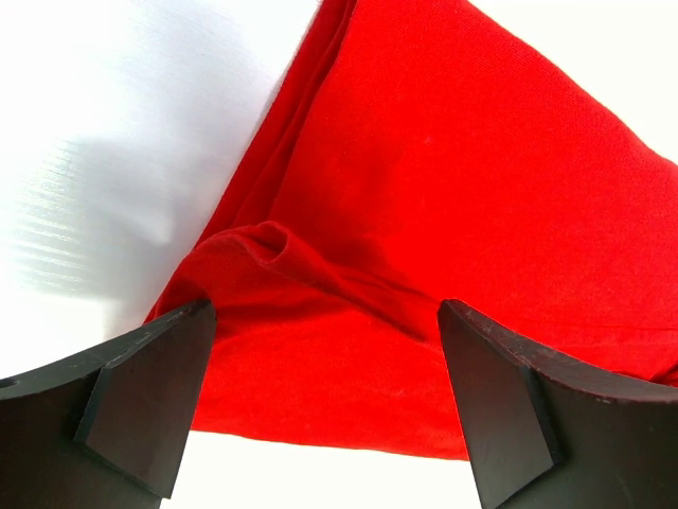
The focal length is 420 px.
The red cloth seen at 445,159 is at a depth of 15.8 centimeters.
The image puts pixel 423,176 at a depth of 15.9 centimeters.
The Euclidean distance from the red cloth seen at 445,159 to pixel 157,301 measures 11.8 centimeters.
